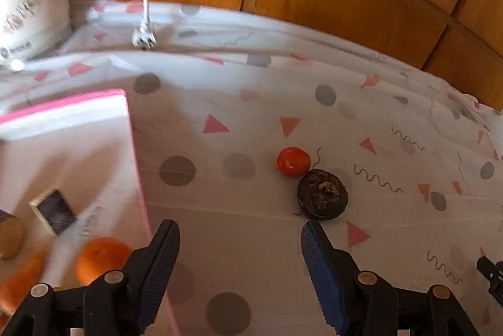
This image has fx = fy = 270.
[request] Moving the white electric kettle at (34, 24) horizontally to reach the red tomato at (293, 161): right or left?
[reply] Right
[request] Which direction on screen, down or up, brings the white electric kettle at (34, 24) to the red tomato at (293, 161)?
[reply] Down
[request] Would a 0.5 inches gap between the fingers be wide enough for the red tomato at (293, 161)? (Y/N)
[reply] N
